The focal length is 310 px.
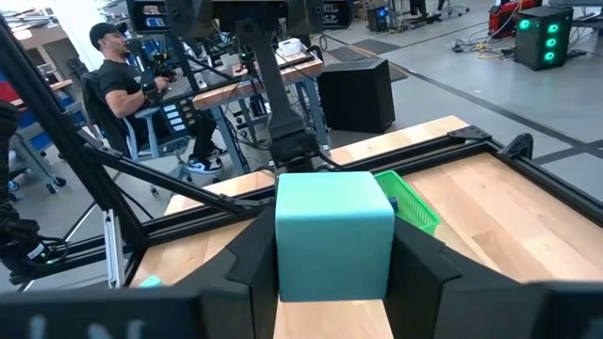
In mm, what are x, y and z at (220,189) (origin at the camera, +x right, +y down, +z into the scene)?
(-189, 55, 726)

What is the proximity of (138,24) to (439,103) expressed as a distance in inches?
113.48

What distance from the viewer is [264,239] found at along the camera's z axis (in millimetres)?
76

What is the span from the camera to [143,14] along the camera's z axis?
0.249 meters

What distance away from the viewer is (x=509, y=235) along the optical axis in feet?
1.356

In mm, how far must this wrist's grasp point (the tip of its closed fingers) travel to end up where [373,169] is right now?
532

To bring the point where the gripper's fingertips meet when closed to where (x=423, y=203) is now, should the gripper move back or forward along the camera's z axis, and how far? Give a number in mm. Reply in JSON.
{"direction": "forward", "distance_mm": 327}

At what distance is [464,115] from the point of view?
2415 millimetres

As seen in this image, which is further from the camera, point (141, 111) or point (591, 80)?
point (591, 80)

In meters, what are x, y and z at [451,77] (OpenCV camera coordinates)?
(1.585, -0.932, 3.156)

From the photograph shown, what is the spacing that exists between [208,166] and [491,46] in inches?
138.92

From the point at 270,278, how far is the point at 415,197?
42.1 cm

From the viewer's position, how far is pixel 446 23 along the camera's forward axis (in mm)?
5167

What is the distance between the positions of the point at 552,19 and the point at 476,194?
3.096 meters

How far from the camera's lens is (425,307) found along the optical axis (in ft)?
0.217

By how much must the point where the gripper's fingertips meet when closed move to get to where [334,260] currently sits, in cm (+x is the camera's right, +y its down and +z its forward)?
(-0.1, 0.7, -2.8)

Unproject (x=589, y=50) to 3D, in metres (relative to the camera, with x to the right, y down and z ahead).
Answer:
(2.717, -1.092, 2.829)

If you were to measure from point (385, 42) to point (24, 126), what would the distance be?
495.9 centimetres

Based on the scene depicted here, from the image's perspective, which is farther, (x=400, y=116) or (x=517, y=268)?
(x=400, y=116)

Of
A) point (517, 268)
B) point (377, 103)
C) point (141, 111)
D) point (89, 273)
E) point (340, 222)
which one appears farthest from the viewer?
point (377, 103)

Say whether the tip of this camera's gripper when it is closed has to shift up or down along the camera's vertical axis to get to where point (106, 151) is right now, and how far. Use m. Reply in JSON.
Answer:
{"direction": "up", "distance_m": 0.046}

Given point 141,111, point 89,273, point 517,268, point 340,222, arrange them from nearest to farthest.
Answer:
1. point 340,222
2. point 517,268
3. point 89,273
4. point 141,111

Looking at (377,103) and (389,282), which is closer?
(389,282)

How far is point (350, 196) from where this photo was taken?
0.087 m

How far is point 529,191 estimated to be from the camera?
0.470 meters

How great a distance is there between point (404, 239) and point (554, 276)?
1.310 feet

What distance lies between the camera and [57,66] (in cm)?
403.2
